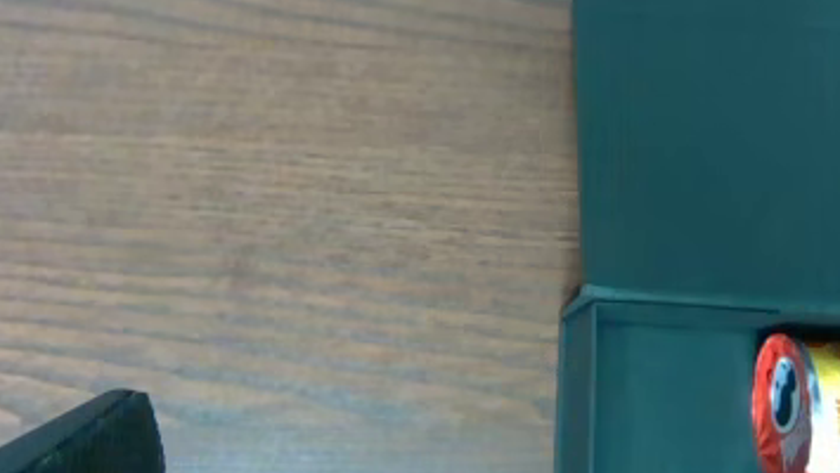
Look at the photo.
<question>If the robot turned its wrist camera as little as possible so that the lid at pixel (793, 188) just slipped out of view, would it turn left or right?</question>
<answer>left</answer>
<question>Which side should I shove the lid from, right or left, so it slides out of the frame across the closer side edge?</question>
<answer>left</answer>
